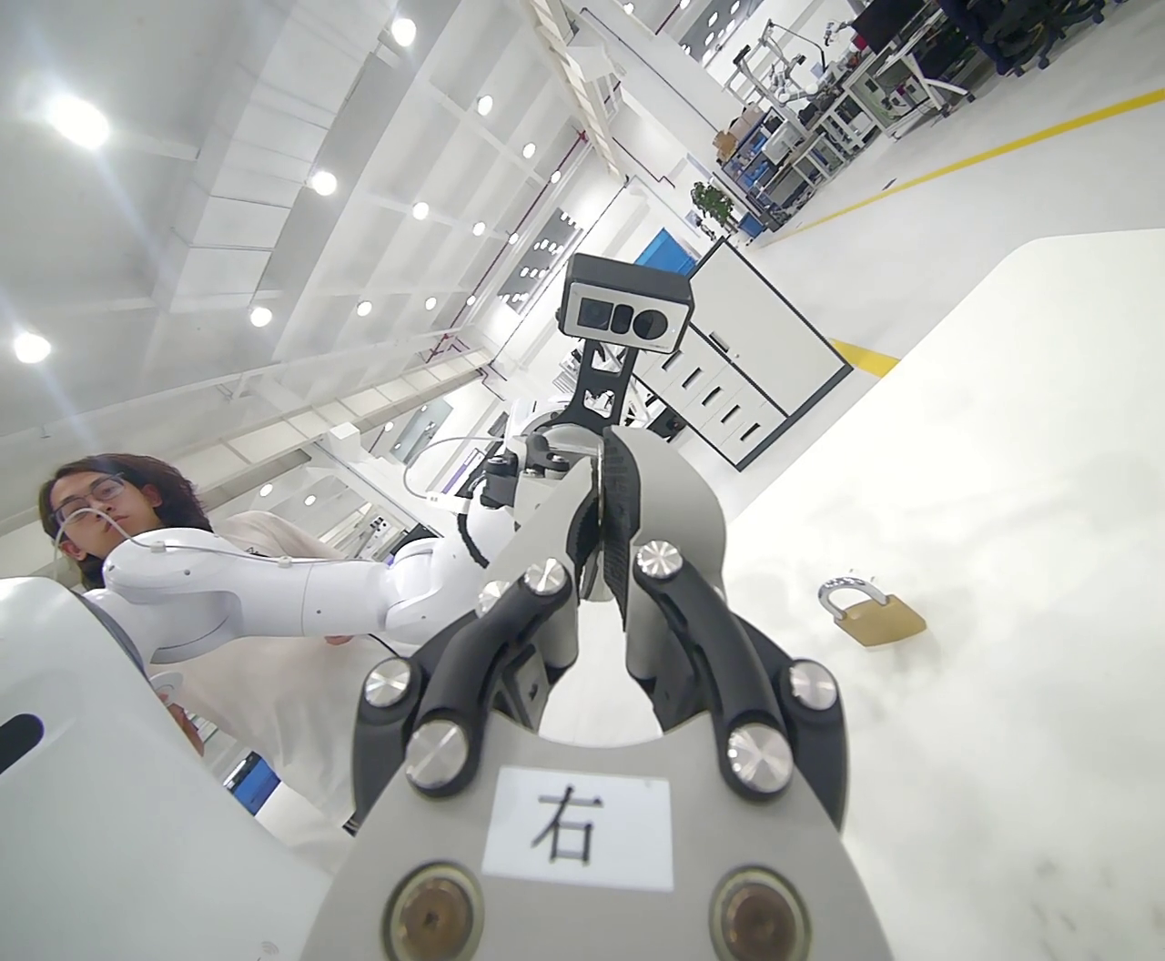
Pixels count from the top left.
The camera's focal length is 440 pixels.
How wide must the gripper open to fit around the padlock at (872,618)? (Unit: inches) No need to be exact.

Just about 2 in.

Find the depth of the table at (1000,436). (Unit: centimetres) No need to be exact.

It's roughly 29 cm from the lens.

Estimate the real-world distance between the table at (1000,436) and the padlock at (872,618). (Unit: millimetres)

I'd say 158 mm.

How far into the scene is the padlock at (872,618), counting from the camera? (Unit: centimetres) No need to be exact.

Maybe 27 cm.

